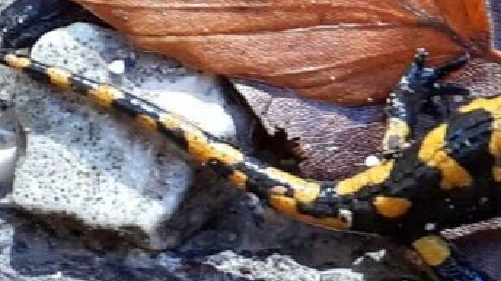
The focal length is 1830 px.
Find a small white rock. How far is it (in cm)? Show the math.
Location: (115, 147)
Edges: (34, 57), (200, 223)
Apparent size = sqrt((200 - 34)**2 + (223 - 57)**2) = 235 px
Actual size ~ 2.5 cm
Distance = focal length * actual size / apparent size = 1830 * 2.5 / 235 = 19.5 cm
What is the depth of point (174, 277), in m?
0.192
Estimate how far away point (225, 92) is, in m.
0.200
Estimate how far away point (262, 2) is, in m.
0.196
